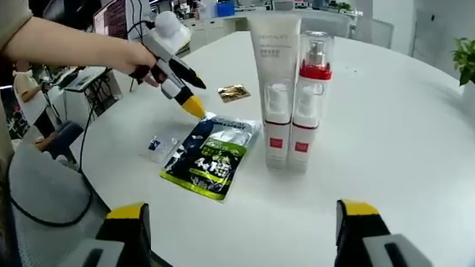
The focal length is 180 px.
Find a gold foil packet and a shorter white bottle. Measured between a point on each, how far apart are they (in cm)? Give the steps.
Gold foil packet: pixel (232, 93), depth ≈ 41.0 cm
Shorter white bottle: pixel (276, 92), depth ≈ 16.7 cm
Gap in the image plane ≈ 7.3 cm
Depth gap = 41.0 - 16.7 = 24.3 cm
Distance = √(gap in the image plane² + depth gap²) = √(7.3² + 24.3²) = 25.4 cm
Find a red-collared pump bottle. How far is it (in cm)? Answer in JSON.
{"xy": [315, 42], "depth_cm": 16.1}
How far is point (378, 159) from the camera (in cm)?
21.1
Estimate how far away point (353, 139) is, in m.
0.251
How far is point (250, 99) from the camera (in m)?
0.380
